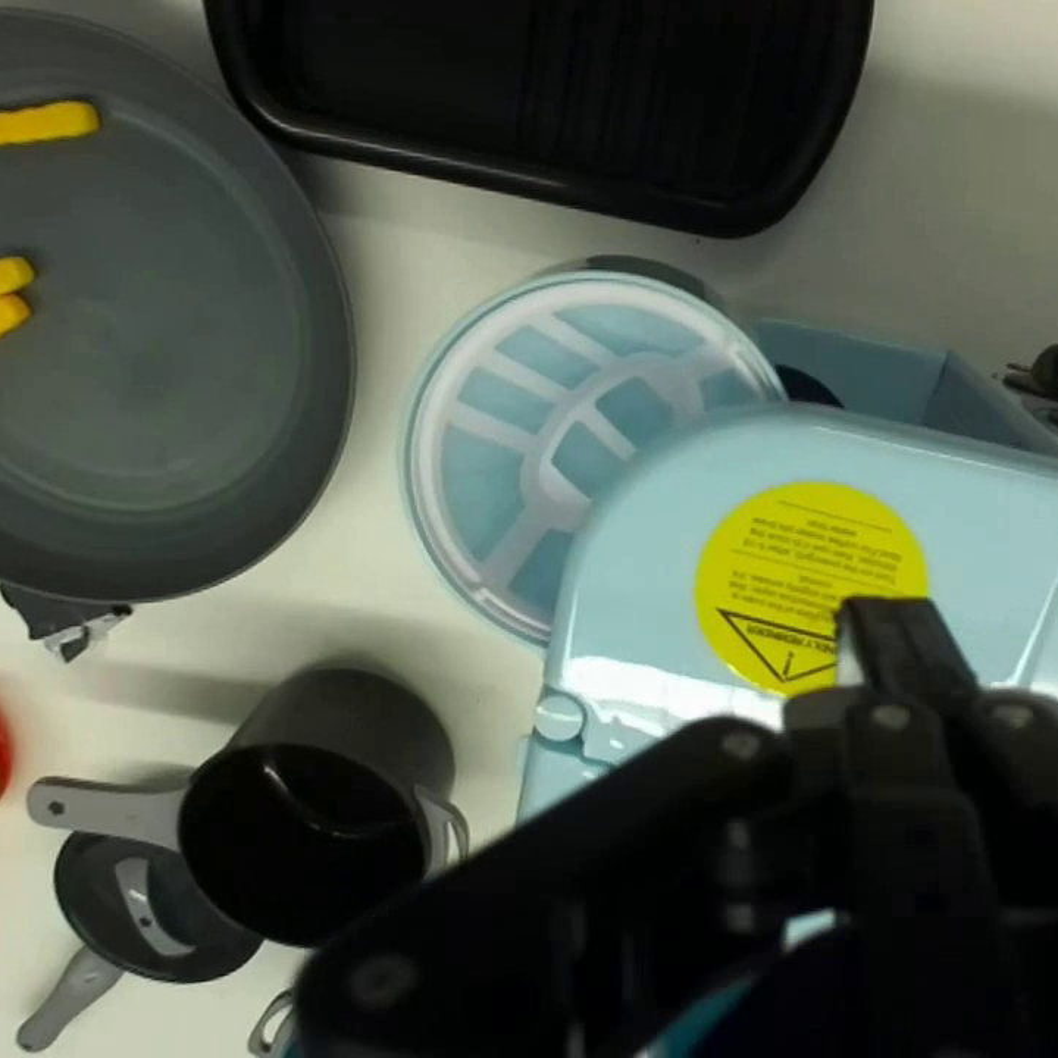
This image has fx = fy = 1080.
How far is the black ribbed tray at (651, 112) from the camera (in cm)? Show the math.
Physical span ≈ 24.2 cm
Edges: (252, 118), (844, 118)
Apparent span = 844 − 252 = 592 px
Distance = focal length × physical span / apparent span = 1080 × 24.2 / 592 = 44.1 cm
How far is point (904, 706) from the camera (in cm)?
13.0
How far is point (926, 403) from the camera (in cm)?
45.0
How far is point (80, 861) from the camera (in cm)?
57.3
